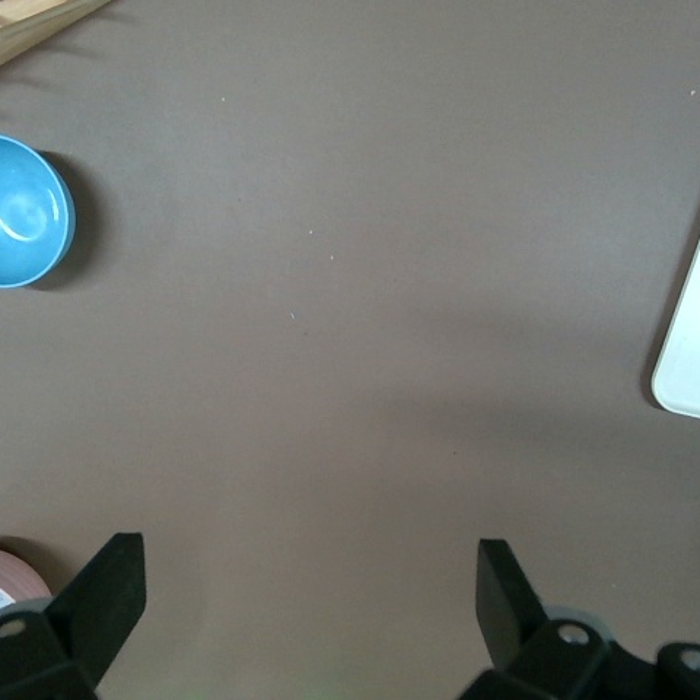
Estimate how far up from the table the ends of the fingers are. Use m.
0.427 m
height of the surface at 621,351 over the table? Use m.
0.000 m
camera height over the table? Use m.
0.576 m
